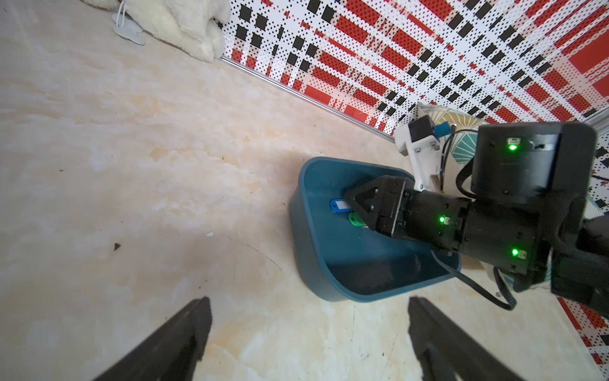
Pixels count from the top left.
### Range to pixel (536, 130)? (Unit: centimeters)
Roughly 15.1 centimeters from the viewpoint.

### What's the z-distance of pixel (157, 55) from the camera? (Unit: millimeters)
That's 333 millimeters.

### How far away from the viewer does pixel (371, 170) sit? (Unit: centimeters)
Estimated at 32.7 centimeters.

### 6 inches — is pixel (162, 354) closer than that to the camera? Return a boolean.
True

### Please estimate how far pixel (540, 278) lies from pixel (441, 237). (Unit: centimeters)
7.2 centimeters or so.

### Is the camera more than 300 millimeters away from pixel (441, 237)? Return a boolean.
False

